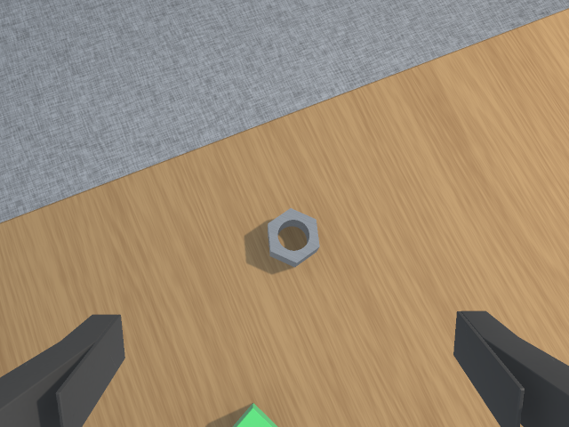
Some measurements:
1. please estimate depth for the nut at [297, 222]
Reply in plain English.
The camera is separated from the nut at [297, 222] by 1.2 feet.
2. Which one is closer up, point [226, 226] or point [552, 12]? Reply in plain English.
Comparing point [226, 226] and point [552, 12], the smaller distance from the camera belongs to point [226, 226].
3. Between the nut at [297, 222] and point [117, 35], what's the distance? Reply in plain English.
The distance from the nut at [297, 222] to point [117, 35] is 4.2 feet.
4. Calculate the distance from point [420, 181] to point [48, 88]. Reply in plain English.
The direct distance between point [420, 181] and point [48, 88] works out to 4.2 feet.
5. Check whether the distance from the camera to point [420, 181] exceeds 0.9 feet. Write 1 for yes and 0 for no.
1
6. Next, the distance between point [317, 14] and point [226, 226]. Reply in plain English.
The estimated distance from point [226, 226] to point [317, 14] is 4.2 feet.
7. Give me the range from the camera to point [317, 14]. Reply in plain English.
The z-distance from the camera to point [317, 14] is 4.8 feet.
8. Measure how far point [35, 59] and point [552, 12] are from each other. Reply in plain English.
The estimated distance from point [552, 12] to point [35, 59] is 5.3 feet.
